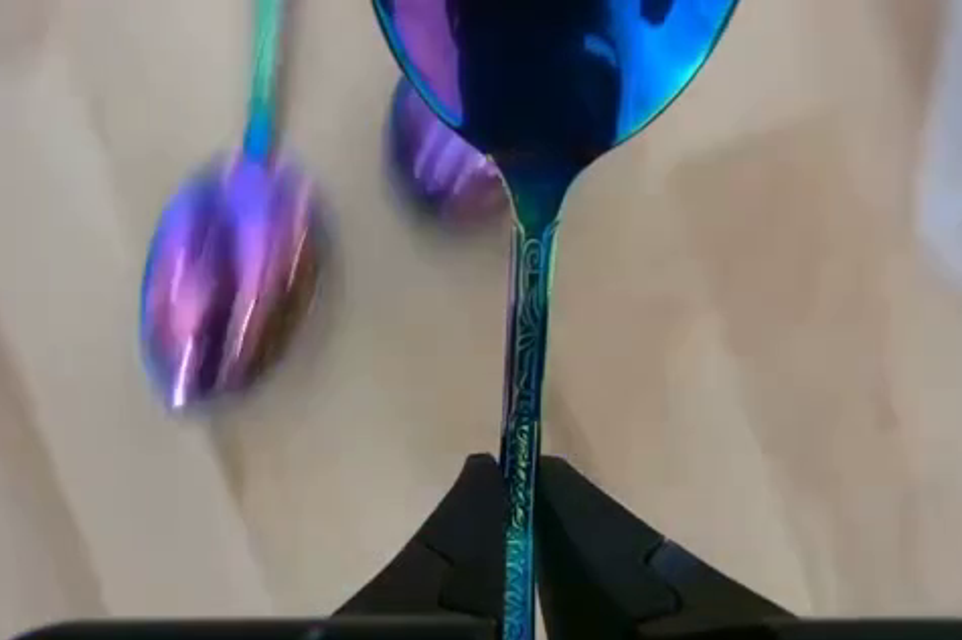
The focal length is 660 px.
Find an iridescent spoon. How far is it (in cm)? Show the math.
Pixel: (229, 284)
Opposite edges: (181, 189), (309, 232)
Span in the image = sqrt((309 - 181)**2 + (232 - 189)**2) = 135 px
Real span ~ 3.6 cm
Depth = focal length * real span / span in the image = 660 * 3.6 / 135 = 17.6 cm
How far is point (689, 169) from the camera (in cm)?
17.3
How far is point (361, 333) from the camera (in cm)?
17.6
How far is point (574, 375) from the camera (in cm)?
17.6
